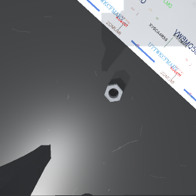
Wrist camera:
Lining up the fingers on the nut seen at [114, 97] means moving them 0.9 cm to the left and 2.0 cm up.
In camera coordinates, the nut seen at [114, 97] has a depth of 16.2 cm.
